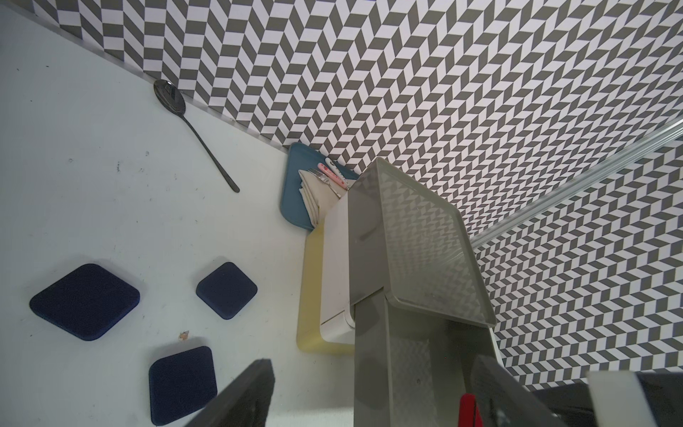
- side shift to align with the blue tray near column 292, row 192: left 13.6cm
- the blue tray near column 292, row 192 offset from the jaw tips along pointing direction: 39.4cm
